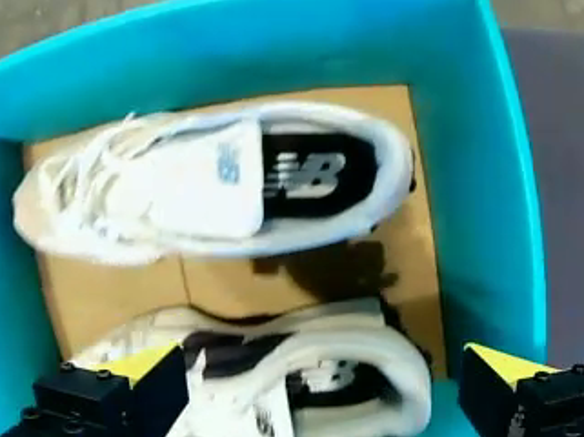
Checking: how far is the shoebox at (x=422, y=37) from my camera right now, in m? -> 0.227 meters.
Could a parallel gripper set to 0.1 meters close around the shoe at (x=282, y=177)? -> Yes.
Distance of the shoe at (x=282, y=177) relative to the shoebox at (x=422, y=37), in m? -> 0.130 meters.
